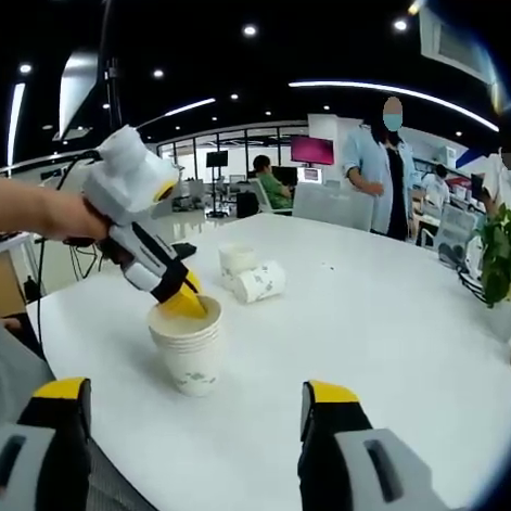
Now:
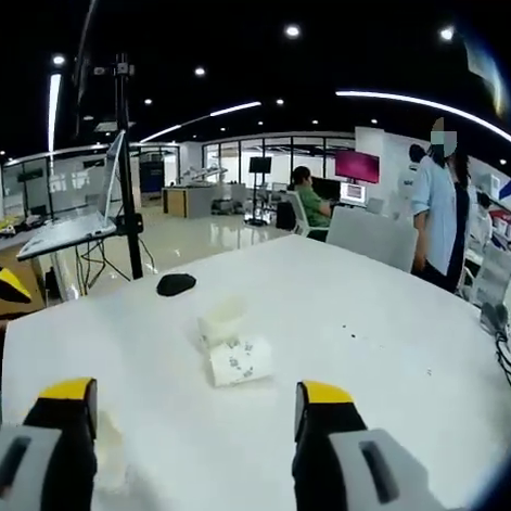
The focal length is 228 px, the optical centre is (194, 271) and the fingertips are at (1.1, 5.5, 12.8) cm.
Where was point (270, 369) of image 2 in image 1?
[284, 286]
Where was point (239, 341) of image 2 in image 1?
[256, 266]
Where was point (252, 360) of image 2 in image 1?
[270, 276]
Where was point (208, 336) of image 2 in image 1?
[231, 268]
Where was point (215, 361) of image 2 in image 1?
[244, 279]
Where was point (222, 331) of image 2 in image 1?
[241, 262]
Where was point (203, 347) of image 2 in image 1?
[227, 282]
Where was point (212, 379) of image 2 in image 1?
[243, 297]
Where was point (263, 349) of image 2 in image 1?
[275, 268]
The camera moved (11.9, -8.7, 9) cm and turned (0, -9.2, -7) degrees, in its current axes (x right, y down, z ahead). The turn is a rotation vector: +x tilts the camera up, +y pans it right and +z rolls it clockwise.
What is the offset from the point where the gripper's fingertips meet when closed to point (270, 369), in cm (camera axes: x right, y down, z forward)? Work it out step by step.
In image 1: (284, 286)
Lens distortion: too large to triangulate
Depth ≈ 27.5 cm
Right of the camera ≈ 10.2 cm
Down from the camera ≈ 13.2 cm
From the fingertips = (right, down, depth) - fingertips = (10.2, 13.2, 27.5) - (1.1, 5.5, 12.8) = (9.1, 7.7, 14.7) cm
Would the fingertips close on that exact spot? no
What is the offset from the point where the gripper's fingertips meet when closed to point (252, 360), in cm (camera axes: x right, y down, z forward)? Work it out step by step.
In image 1: (270, 276)
Lens distortion: too large to triangulate
Depth ≈ 27.2 cm
Right of the camera ≈ 7.4 cm
Down from the camera ≈ 11.5 cm
From the fingertips = (right, down, depth) - fingertips = (7.4, 11.5, 27.2) - (1.1, 5.5, 12.8) = (6.3, 6.0, 14.4) cm
Would the fingertips close on that exact spot? no
